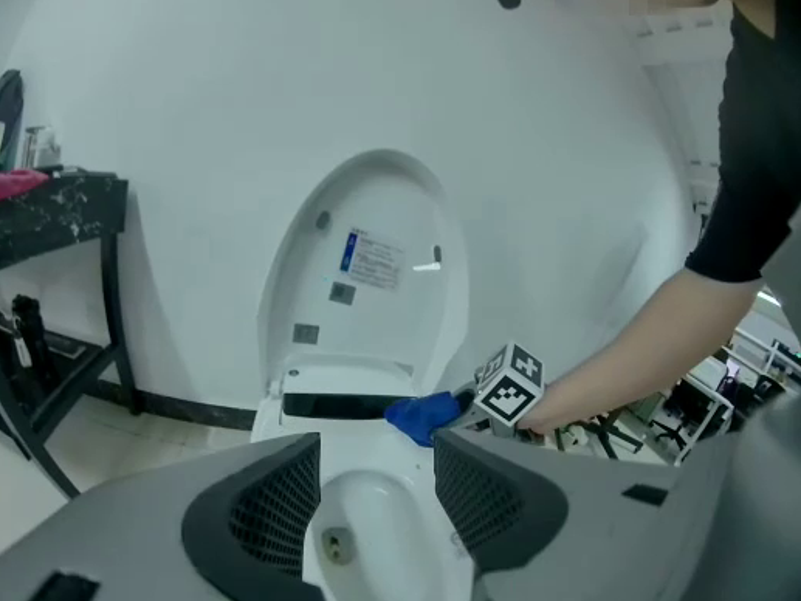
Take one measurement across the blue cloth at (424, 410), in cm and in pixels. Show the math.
Real span ≈ 9.2 cm
Endpoints: (404, 432), (441, 392)
Span in pixels = √((441 - 404)² + (432 - 392)²) = 54 px
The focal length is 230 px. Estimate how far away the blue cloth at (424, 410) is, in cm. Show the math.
Depth = focal length × real span / span in pixels = 230 × 9.2 / 54 = 39.2 cm
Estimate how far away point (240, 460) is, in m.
0.071
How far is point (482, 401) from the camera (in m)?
0.290
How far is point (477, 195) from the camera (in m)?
0.609
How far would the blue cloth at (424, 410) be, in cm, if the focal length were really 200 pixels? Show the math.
Depth = focal length × real span / span in pixels = 200 × 9.2 / 54 = 34.1 cm
